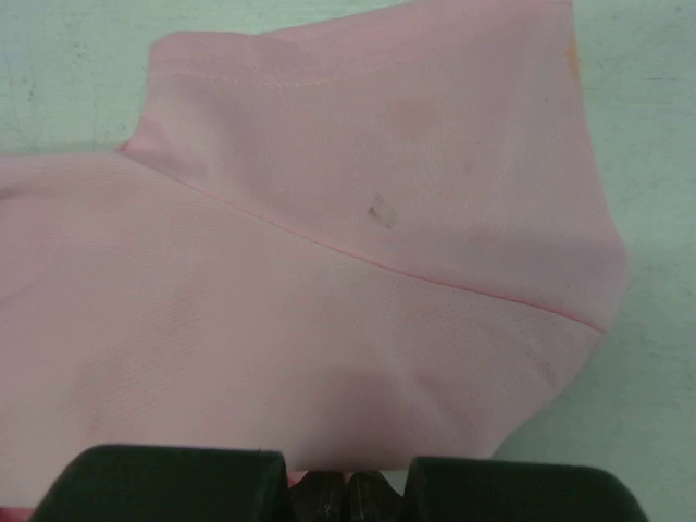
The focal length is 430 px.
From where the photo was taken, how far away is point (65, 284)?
0.536ft

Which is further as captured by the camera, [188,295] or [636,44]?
[188,295]

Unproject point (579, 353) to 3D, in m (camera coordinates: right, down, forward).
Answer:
(0.076, 0.031, 0.139)

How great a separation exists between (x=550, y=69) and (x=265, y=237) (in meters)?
0.108

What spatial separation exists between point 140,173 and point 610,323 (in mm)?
171

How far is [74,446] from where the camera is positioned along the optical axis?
15.3 centimetres

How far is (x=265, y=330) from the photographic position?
15.4 centimetres

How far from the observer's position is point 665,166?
0.127 meters

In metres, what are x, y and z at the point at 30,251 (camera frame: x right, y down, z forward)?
(-0.122, -0.003, 0.164)

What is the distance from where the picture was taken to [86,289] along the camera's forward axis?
16.2 cm

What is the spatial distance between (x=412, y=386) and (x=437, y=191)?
6.5 centimetres

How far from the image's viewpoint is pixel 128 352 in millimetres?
160

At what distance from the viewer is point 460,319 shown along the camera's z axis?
5.64 inches

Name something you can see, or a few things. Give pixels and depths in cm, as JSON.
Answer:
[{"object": "pink t-shirt", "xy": [359, 272], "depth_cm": 14.9}]

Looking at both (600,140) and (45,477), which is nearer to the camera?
(600,140)

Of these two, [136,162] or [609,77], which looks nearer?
[609,77]

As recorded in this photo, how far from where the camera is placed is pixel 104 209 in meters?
0.161

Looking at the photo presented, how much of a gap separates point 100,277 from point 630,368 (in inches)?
7.40
